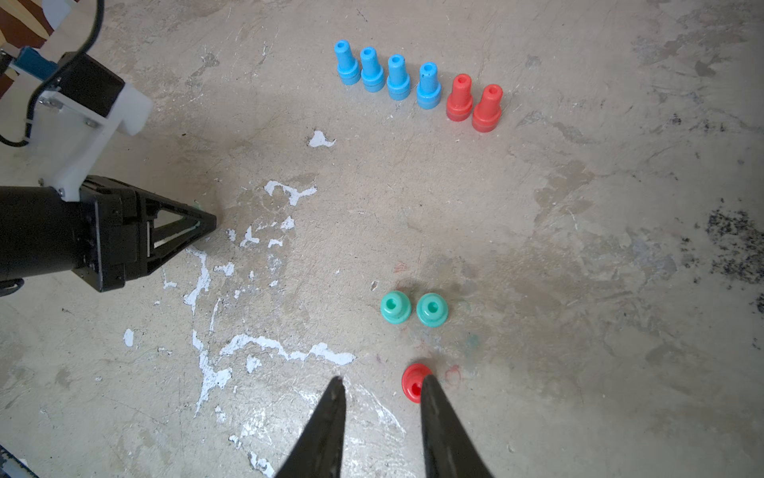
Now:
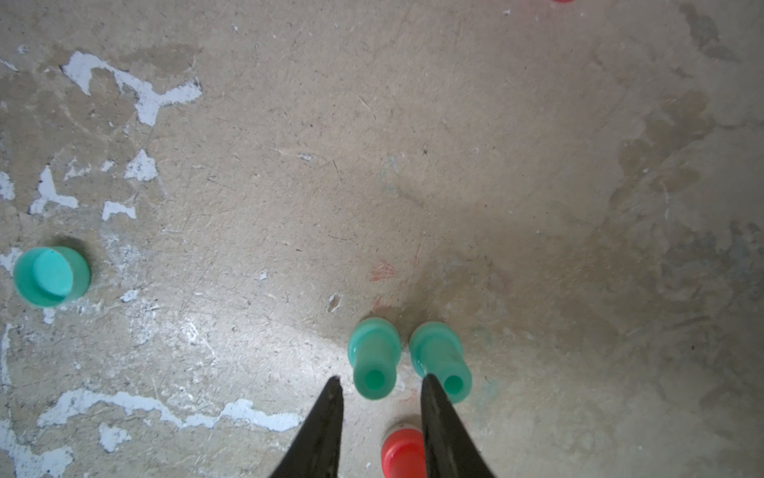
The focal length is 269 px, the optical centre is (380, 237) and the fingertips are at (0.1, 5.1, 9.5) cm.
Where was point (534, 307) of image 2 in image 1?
[495, 286]
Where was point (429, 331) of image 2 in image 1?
[428, 299]
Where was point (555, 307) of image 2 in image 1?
[510, 286]
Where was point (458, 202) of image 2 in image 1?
[440, 228]
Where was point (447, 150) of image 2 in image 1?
[432, 203]
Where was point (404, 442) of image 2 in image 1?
[417, 377]
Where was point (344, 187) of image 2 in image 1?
[379, 225]
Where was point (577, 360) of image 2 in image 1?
[533, 322]
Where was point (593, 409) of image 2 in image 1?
[554, 360]
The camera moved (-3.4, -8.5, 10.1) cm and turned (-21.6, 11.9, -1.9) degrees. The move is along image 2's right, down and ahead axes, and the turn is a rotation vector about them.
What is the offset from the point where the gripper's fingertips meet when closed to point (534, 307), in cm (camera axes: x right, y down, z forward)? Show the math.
Same point in image 1: (495, 286)
Lens distortion: small
With the camera's turn undone = (495, 286) rotated by (21.6, -11.9, 1.9) degrees = (433, 186)
Parallax in y = 186 − 307 = -121 px
Pixels from centre = 186 − 237 = -51 px
Depth = (focal length × move down − pixels from centre × move ahead) / parallax = (269 × (-8.5) − (-51) × 10.1) / (-121) = (-2286.5 − (-515.1)) / (-121) = -1771.4 / (-121) = 14.6 cm
Right of the camera ≈ 8.3 cm
Down from the camera ≈ 3.6 cm
From the fingertips = (right, down, depth) − fingertips = (8.3, 3.6, 14.6) − (0.1, 5.1, 9.5) = (8.2, -1.5, 5.1) cm
Would the fingertips close on that exact spot? no
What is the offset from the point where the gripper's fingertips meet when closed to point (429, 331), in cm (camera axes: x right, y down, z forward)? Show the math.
Same point in image 1: (428, 299)
Lens distortion: small
With the camera's turn undone = (428, 299) rotated by (21.6, -11.9, 1.9) degrees = (370, 196)
Parallax in y = 196 − 331 = -135 px
Pixels from centre = 196 − 237 = -41 px
Depth = (focal length × move down − pixels from centre × move ahead) / parallax = (269 × (-8.5) − (-41) × 10.1) / (-135) = (-2286.5 − (-414.1)) / (-135) = -1872.4 / (-135) = 13.9 cm
Right of the camera ≈ 2.6 cm
Down from the camera ≈ 4.5 cm
From the fingertips = (right, down, depth) − fingertips = (2.6, 4.5, 13.9) − (0.1, 5.1, 9.5) = (2.5, -0.6, 4.4) cm
Would the fingertips close on that exact spot? no
